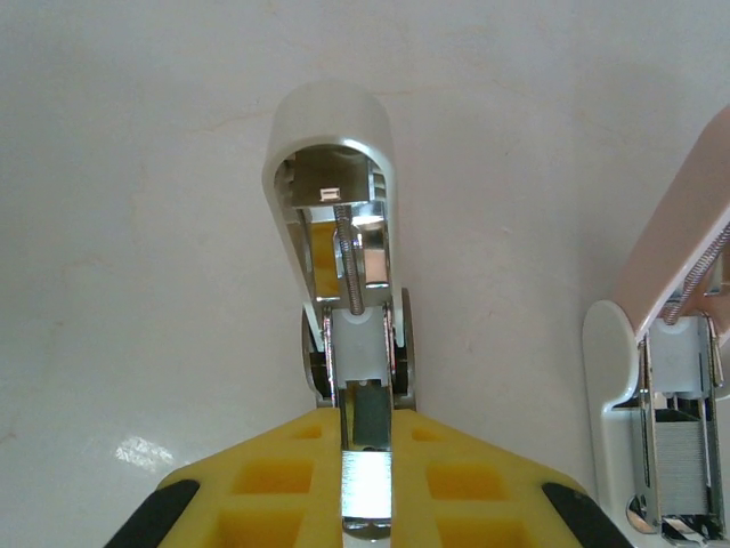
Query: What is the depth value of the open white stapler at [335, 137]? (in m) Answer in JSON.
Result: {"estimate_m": 0.066}
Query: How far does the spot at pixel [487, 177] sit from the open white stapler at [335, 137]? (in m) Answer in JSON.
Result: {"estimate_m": 0.082}
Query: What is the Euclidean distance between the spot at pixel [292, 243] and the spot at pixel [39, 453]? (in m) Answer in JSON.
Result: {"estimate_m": 0.115}
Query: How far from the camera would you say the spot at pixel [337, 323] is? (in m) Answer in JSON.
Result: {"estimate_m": 0.110}
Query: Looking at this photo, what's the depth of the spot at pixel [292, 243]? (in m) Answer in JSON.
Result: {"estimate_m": 0.083}
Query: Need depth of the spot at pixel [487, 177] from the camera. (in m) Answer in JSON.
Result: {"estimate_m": 0.136}
